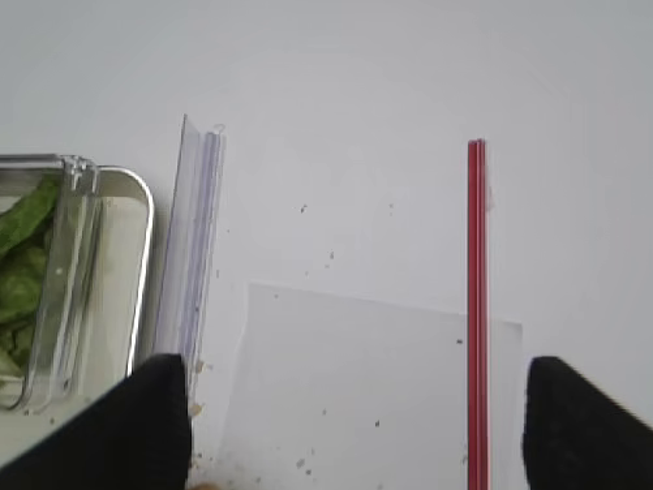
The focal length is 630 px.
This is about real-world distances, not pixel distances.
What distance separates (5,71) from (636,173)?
15.97 inches

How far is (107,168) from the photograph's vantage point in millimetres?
380

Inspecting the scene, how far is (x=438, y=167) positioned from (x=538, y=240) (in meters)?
0.072

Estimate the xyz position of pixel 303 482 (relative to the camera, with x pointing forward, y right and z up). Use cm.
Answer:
(34.4, -1.2, -12.6)

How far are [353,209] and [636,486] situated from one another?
306 millimetres

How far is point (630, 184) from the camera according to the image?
14.00 inches

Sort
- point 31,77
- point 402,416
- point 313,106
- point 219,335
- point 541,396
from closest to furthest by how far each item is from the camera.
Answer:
point 541,396 < point 402,416 < point 219,335 < point 313,106 < point 31,77

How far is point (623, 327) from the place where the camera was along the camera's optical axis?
0.338 meters

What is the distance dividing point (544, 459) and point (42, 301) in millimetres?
292

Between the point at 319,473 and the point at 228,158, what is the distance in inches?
7.57

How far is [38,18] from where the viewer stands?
44.3 cm

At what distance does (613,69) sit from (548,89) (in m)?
0.040

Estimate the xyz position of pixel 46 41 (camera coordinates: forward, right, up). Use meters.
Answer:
(0.438, -0.188, 0.137)

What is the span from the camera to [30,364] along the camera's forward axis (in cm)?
33.1

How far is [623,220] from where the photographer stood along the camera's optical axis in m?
0.351

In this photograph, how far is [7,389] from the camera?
379 millimetres

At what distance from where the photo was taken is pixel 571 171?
1.189ft

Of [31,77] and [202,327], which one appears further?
[31,77]

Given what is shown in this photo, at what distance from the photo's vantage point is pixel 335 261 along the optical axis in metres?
0.371

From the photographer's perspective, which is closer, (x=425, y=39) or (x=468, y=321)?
(x=468, y=321)

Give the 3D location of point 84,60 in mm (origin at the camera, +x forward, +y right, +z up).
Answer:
(430, -160, 122)

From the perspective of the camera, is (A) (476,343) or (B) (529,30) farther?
(B) (529,30)

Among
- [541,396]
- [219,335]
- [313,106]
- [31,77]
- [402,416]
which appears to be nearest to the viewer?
[541,396]
